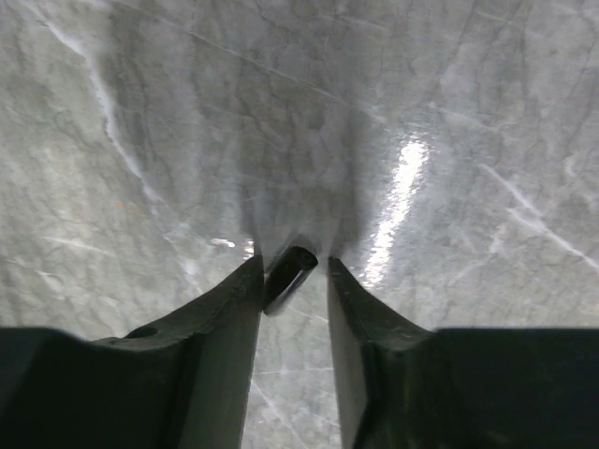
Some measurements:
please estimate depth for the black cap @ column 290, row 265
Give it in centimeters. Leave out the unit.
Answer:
14.3
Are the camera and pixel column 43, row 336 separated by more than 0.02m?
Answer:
Yes
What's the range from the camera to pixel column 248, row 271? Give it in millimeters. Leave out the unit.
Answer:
124
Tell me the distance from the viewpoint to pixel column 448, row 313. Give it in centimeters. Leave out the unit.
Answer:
16.1
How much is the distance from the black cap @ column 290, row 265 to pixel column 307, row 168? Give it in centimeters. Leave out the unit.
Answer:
3.9
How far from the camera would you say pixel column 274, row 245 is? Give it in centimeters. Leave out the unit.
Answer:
14.6
